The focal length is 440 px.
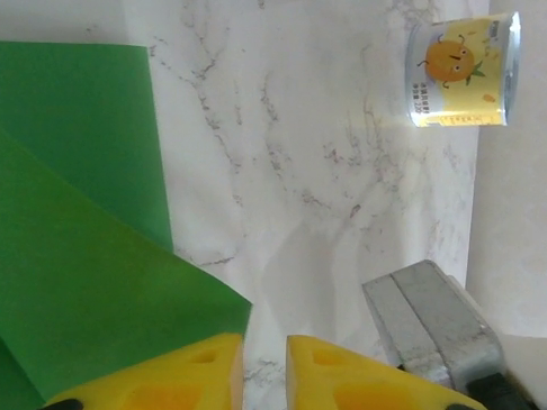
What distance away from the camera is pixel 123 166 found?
0.375 feet

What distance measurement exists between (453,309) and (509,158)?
575 mm

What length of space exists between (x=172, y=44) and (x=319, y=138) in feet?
0.315

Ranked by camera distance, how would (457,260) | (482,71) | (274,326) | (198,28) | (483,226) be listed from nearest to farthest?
(198,28)
(274,326)
(482,71)
(457,260)
(483,226)

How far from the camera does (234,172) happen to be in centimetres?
15.6

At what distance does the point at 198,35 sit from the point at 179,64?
13 mm

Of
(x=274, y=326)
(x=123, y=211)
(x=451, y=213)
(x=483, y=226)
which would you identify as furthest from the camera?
(x=483, y=226)

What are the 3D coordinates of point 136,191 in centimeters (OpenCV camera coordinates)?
(-3.7, -0.4, 11.9)

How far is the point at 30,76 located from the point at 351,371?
0.285 ft

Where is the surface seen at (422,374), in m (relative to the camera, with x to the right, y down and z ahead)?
(0.034, 0.039, 0.101)

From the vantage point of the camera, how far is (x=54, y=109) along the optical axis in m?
0.097

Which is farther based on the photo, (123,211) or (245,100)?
(245,100)

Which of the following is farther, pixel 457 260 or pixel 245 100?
pixel 457 260

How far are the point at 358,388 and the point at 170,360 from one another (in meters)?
0.032

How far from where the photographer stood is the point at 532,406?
0.328 feet

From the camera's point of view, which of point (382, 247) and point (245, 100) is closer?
point (245, 100)

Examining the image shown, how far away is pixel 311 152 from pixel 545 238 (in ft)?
1.713

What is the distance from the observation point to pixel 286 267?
0.191 metres

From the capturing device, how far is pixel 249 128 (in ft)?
0.529

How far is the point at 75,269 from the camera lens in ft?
0.333

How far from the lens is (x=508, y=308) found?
2.007 ft

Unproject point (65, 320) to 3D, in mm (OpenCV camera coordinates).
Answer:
(-49, 27, 101)

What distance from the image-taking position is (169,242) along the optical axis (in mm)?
130
